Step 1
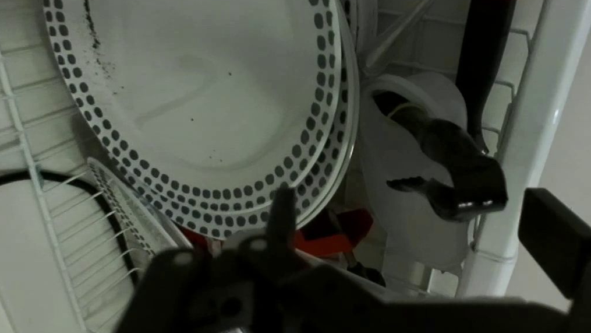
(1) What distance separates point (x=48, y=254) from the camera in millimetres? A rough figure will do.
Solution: 509 millimeters
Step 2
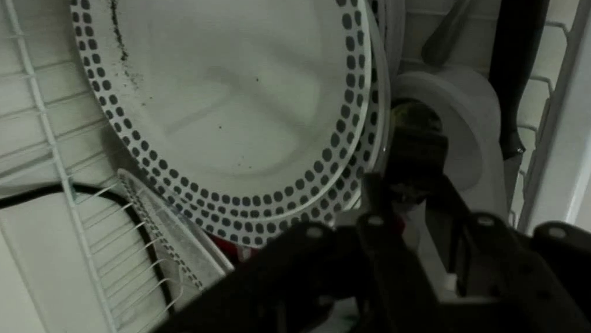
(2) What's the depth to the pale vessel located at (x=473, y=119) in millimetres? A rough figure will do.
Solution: 233 millimeters
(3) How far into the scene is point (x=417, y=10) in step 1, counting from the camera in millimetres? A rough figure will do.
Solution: 257 millimeters
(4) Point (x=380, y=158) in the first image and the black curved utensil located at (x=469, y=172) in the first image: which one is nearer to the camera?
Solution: the black curved utensil located at (x=469, y=172) in the first image
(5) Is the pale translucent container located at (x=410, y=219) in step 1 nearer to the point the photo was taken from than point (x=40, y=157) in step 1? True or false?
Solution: true
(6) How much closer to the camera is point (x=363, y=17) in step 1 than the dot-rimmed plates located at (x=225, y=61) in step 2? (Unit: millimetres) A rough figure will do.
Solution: 43 millimeters
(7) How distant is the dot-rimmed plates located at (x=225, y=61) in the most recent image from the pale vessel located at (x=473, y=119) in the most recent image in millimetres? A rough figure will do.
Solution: 171 millimeters
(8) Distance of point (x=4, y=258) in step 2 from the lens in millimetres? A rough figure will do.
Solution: 443 millimeters
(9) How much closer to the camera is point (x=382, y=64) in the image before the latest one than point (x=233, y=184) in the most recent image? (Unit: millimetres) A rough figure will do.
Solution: 53 millimeters
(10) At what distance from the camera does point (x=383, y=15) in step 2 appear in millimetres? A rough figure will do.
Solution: 247 millimeters
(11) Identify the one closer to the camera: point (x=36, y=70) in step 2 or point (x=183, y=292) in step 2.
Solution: point (x=36, y=70) in step 2
